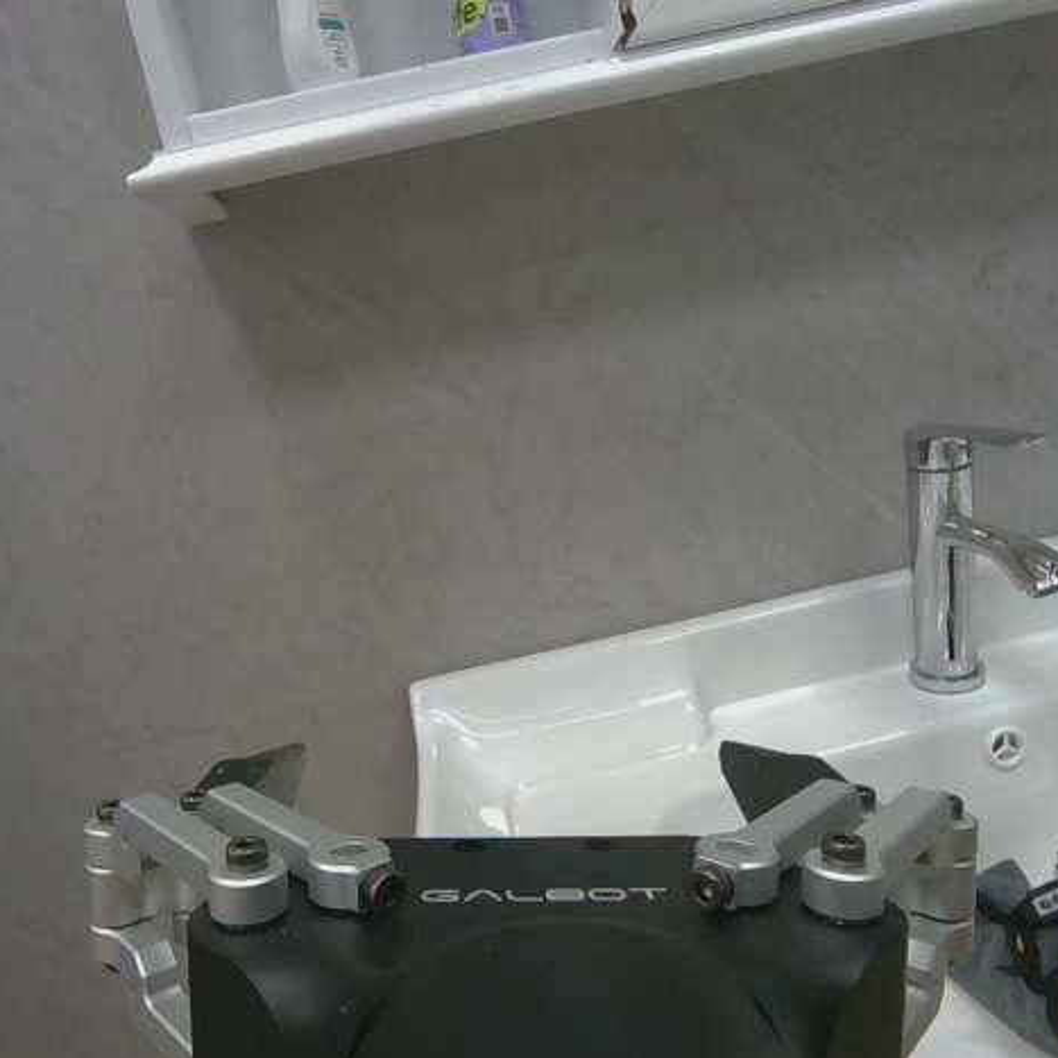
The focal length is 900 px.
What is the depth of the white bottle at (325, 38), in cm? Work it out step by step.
Physical size ≈ 4.4 cm
Endpoints: (281, 46), (352, 34)
Apparent size = sqrt((352 - 281)^2 + (46 - 34)^2) = 72 px
Distance from the camera = focal length * physical size / apparent size = 900 * 4.4 / 72 = 55.0 cm
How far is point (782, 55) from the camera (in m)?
0.517
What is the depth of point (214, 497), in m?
0.667
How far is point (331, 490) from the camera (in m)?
0.670
